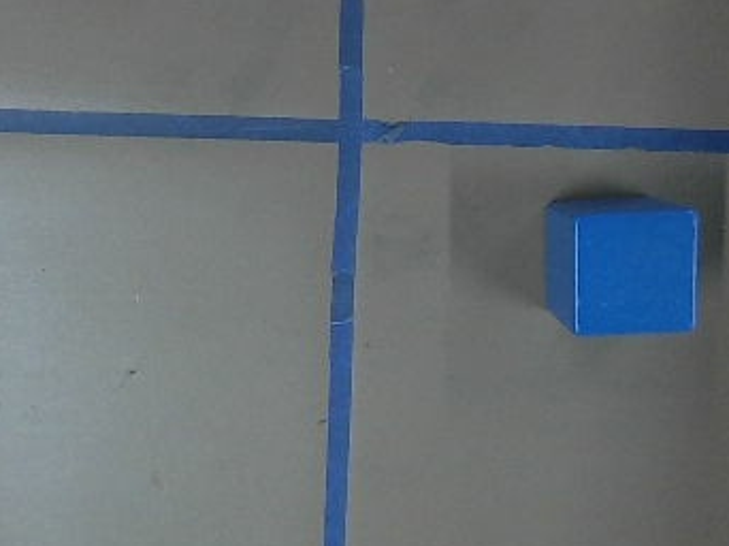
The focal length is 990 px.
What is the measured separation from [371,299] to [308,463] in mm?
82

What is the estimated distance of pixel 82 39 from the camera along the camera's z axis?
1.361 feet

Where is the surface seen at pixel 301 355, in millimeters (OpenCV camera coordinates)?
(-28, 37, 443)

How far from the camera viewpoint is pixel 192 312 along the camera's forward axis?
43.7 centimetres

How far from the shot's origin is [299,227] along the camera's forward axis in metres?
0.433

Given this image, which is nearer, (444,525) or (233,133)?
(233,133)

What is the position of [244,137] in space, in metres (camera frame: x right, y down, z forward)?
(-0.052, -0.058, 0.425)

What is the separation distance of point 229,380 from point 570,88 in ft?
0.649

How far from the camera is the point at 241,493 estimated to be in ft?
1.486

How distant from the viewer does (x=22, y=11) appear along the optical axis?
1.351ft

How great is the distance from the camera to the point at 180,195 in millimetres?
428

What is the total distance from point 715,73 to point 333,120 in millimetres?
166

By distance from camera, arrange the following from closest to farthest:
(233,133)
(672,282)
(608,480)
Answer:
(672,282) < (233,133) < (608,480)

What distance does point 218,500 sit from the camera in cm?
45.3

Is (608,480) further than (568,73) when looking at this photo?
Yes

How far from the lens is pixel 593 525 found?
463 millimetres

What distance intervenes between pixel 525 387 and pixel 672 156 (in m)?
0.121

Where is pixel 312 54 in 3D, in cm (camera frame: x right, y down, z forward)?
(-2.2, -9.3, 42.0)

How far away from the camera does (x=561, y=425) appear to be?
45.4 centimetres

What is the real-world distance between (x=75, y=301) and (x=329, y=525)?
15.5 centimetres

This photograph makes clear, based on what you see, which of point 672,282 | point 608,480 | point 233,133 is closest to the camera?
point 672,282

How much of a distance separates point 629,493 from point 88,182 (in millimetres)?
284

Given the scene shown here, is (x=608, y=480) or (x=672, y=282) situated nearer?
(x=672, y=282)
